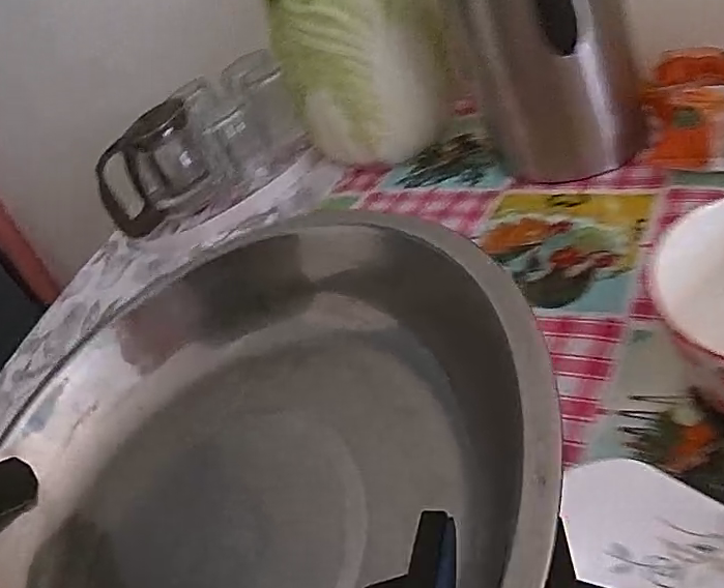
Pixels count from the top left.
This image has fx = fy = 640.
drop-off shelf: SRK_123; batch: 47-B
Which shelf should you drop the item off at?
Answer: SRK_123
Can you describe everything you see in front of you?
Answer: A large, empty steel basin fills most of my view, standing on a table with a colourful patchwork-patterned cover. Behind it are some clear glassware with a dark handle, a pale green cabbage and a tall metal container. On the right there's part of a white bowl, a white dish with a plant design and something orange.
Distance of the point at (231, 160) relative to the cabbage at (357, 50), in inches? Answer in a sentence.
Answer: That's roughly 8.1 inches.
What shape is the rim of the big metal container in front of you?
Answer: Round
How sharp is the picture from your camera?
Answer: It's rather soft and grainy, with some blur on the objects towards the back.
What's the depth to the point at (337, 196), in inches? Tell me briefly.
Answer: 22.1 inches, roughly.
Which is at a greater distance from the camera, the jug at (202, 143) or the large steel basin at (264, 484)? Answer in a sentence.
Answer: It would be the jug.
